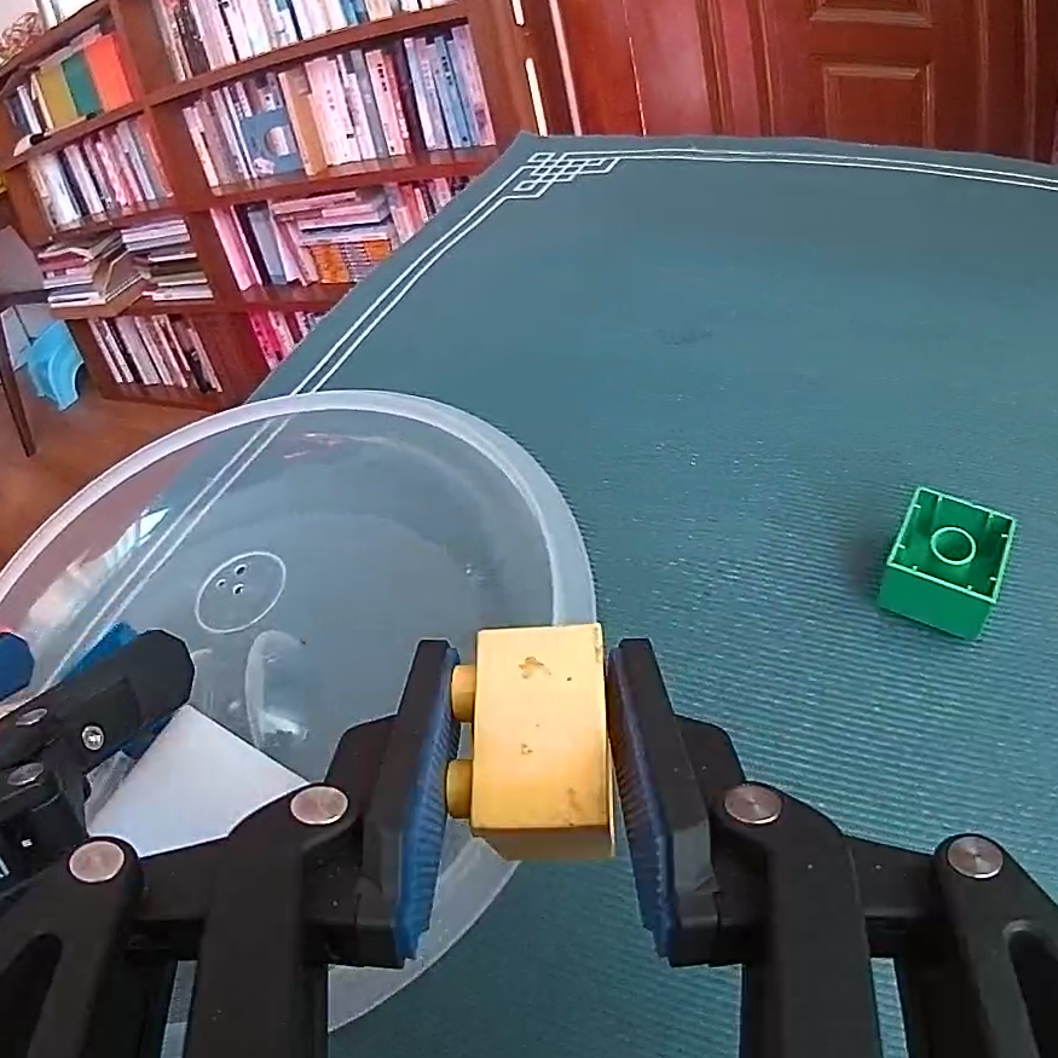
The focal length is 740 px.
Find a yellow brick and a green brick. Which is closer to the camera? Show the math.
Yellow brick: at (541, 764), depth ≈ 9.5 cm
Green brick: at (944, 573), depth ≈ 17.2 cm
Comparison: 9.5 < 17.2
Answer: yellow brick
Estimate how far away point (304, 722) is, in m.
0.198
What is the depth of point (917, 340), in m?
0.270
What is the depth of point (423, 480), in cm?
23.8
